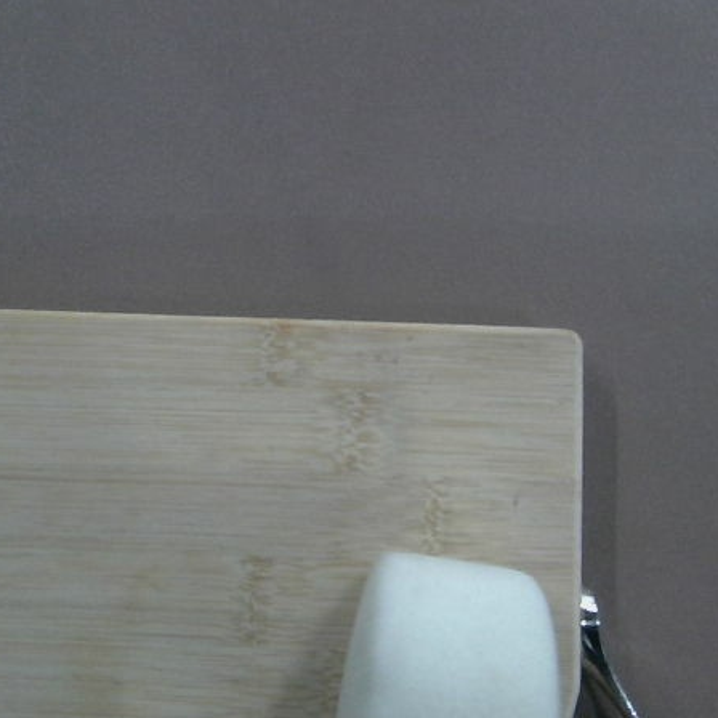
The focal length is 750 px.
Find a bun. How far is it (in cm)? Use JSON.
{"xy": [449, 664], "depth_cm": 12.8}
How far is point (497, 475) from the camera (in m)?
0.167
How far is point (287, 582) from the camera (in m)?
0.166
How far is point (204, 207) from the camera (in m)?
0.191
